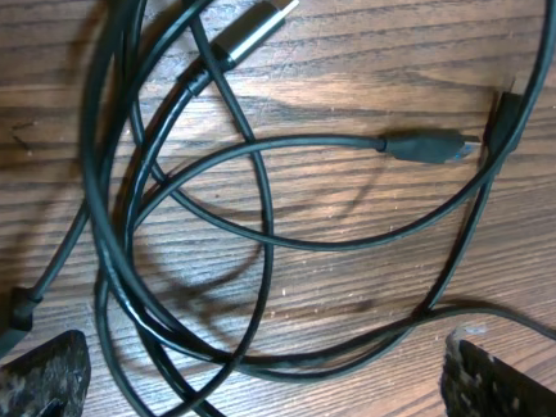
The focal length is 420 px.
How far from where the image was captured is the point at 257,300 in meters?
0.166

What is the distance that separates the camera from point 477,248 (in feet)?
0.674

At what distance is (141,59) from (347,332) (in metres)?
0.143

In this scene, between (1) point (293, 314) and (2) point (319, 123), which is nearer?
(2) point (319, 123)

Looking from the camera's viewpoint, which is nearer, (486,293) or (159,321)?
(159,321)

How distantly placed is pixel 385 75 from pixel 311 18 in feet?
0.118

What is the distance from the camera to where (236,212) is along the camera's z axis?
0.151 m

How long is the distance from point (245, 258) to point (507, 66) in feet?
0.440

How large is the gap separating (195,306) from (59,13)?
10.5 cm

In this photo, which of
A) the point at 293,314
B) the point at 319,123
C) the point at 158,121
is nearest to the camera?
the point at 158,121

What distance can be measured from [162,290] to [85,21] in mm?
91

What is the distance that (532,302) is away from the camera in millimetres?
238

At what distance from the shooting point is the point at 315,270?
173mm

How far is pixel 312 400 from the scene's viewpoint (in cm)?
20.1

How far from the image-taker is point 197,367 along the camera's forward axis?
168mm

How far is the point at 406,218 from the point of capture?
0.182 meters

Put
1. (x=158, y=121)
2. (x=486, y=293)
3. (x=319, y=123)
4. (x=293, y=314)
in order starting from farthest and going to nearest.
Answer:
1. (x=486, y=293)
2. (x=293, y=314)
3. (x=319, y=123)
4. (x=158, y=121)

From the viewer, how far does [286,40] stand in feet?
0.450

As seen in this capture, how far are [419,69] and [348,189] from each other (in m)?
0.052

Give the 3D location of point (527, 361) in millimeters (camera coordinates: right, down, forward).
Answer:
(154, 95, 258)

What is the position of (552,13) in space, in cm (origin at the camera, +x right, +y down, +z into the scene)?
(11.3, -8.0, 17.2)

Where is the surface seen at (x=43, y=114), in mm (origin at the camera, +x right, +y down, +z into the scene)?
(-68, -27, 119)

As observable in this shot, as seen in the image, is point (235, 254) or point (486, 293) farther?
point (486, 293)
